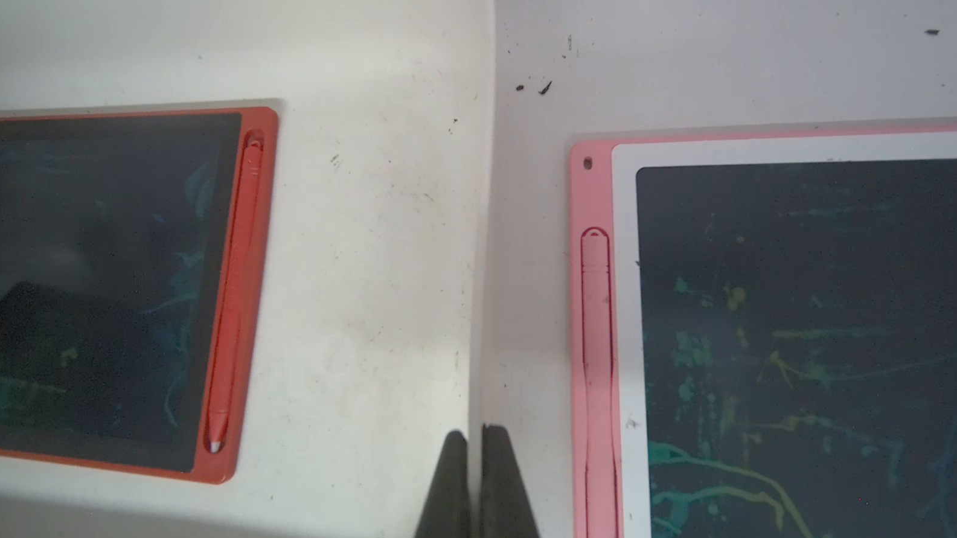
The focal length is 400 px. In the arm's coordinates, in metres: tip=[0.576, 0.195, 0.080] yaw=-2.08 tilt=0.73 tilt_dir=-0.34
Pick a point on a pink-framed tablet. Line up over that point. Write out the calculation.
Pink-framed tablet: at (784, 348)
Spot straight below the gripper: (464, 410)
Gap right in the picture ~ 0.110 m
Gap up in the picture ~ 0.022 m
Picture right, in the arm's axes = (cos(yaw), sin(yaw)) = (cos(-2.08), sin(-2.08)) = (-0.487, -0.873)
Picture up, in the arm's axes = (-sin(yaw), cos(yaw)) = (0.873, -0.487)
Move = gap right * picture right + gap up * picture up = 0.110 * (-0.487, -0.873) + 0.022 * (0.873, -0.487) = (-0.034, -0.107) m
Target = tip + move = (0.576, 0.195) + (-0.034, -0.107) = (0.542, 0.088) m
Distance to move = sqrt((-0.034)**2 + (-0.107)**2) = 0.112 m
Lined up already (within 0.02 m)? 0.112 >= 0.02, so no
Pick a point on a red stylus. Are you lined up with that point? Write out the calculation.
Red stylus: at (235, 285)
Spot straight below the gripper: (464, 410)
Gap right in the picture ~ -0.086 m
Gap up in the picture ~ 0.040 m
Picture right, in the arm's axes = (cos(yaw), sin(yaw)) = (cos(-2.08), sin(-2.08)) = (-0.487, -0.873)
Picture up, in the arm's axes = (-sin(yaw), cos(yaw)) = (0.873, -0.487)
Move = gap right * picture right + gap up * picture up = -0.086 * (-0.487, -0.873) + 0.040 * (0.873, -0.487) = (0.077, 0.056) m
Target = tip + move = (0.576, 0.195) + (0.077, 0.056) = (0.653, 0.251) m
Distance to move = sqrt(0.077**2 + 0.056**2) = 0.095 m
Lined up (within 0.02 m)? 0.095 >= 0.02, so no
